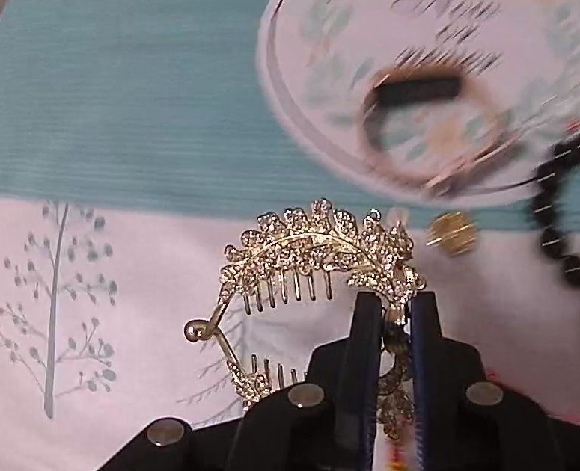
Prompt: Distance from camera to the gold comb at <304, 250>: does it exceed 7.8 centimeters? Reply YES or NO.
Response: YES.

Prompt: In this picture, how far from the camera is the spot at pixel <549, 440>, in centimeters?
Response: 6.1 centimeters.

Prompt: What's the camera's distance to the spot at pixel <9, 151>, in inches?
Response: 9.5 inches.

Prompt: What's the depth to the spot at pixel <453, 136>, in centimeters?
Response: 20.0 centimeters.

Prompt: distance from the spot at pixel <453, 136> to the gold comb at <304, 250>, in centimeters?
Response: 10.7 centimeters.

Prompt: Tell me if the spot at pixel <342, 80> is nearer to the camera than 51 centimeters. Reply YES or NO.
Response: YES.

